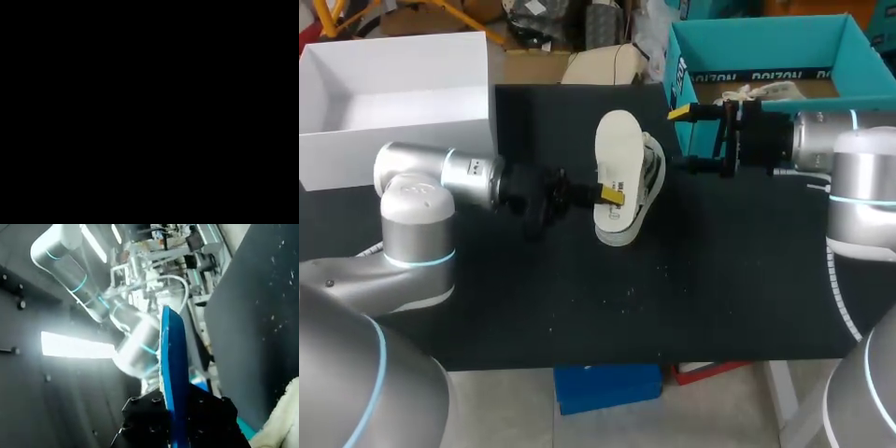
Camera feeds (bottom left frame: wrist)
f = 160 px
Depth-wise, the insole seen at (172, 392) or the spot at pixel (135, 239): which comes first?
The insole seen at (172, 392)
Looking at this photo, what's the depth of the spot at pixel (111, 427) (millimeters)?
3668 millimeters
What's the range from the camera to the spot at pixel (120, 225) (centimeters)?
465.0 centimeters
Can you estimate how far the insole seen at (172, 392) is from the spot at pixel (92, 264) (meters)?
4.959 meters
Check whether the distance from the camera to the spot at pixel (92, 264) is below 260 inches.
Yes
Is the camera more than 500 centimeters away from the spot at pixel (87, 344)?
No
